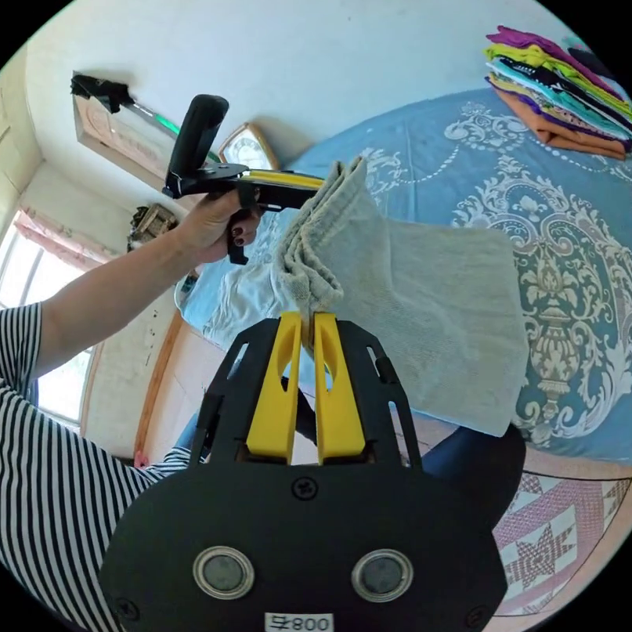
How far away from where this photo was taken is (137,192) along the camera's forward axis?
7.108 ft

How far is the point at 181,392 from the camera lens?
9.144 feet

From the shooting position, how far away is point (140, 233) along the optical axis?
2.312 m

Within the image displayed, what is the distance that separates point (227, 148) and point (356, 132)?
1.060 metres

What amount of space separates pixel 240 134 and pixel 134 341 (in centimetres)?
388.8

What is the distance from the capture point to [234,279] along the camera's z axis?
0.932 metres

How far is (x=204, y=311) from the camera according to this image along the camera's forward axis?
1.202 m

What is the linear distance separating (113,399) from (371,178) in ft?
16.644

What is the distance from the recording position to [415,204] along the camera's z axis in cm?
56.0

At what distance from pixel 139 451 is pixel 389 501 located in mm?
5386

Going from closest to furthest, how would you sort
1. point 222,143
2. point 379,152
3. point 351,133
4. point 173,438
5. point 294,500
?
point 294,500 → point 379,152 → point 351,133 → point 222,143 → point 173,438

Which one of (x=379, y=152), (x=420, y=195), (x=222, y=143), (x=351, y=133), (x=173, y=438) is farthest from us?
(x=173, y=438)

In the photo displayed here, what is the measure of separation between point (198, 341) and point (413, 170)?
10.763 feet

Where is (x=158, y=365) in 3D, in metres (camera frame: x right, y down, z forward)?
(-3.108, 0.968, 3.599)

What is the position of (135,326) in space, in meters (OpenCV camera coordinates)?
(-3.256, 0.170, 3.161)

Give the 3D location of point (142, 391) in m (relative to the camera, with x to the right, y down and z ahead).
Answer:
(-3.439, 1.484, 3.364)

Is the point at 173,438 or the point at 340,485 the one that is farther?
the point at 173,438

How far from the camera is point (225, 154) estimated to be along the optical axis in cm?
142.4

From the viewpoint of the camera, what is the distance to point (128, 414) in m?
3.126

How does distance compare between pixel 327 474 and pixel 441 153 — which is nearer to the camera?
pixel 327 474

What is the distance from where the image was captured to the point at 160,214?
247.5cm

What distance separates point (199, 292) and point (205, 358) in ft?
5.179

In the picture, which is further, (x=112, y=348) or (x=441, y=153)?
(x=112, y=348)
